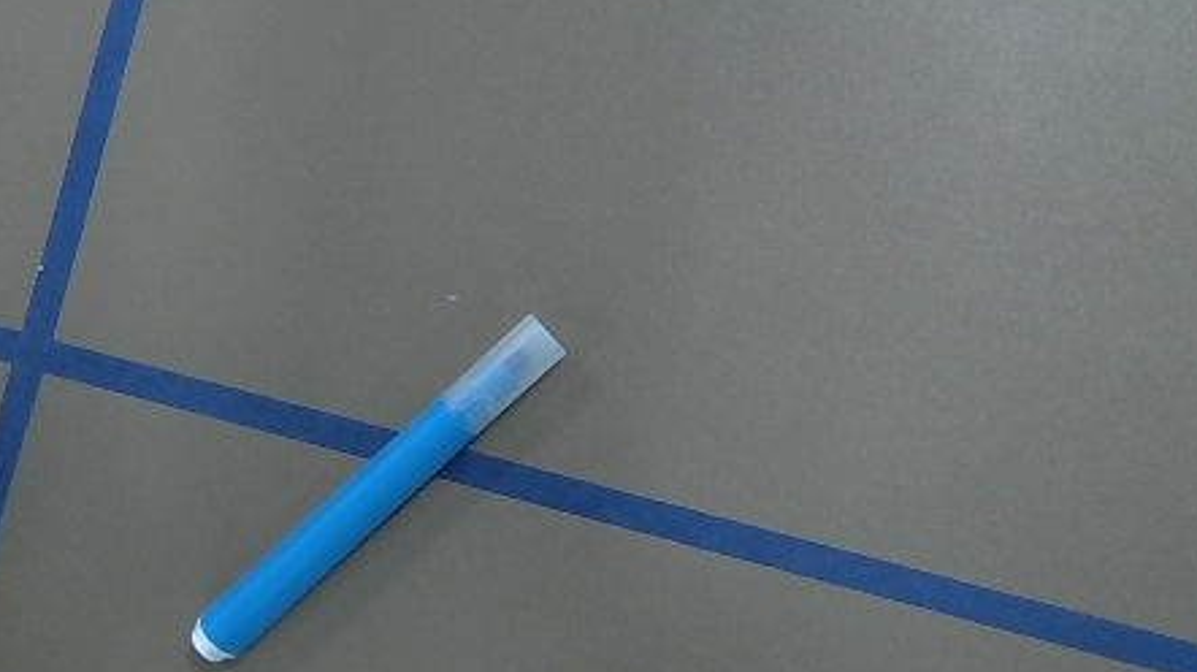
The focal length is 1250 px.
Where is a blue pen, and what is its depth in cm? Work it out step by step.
Location: (372, 499)
Edge pixels: (199, 653), (549, 333)
Apparent size = √((549 − 199)² + (653 − 333)²) = 474 px
Physical size ≈ 13.2 cm
Distance = focal length × physical size ÷ apparent size = 1250 × 13.2 ÷ 474 = 34.8 cm
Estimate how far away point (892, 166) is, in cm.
35.9
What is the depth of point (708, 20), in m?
0.37
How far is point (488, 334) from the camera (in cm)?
36.3
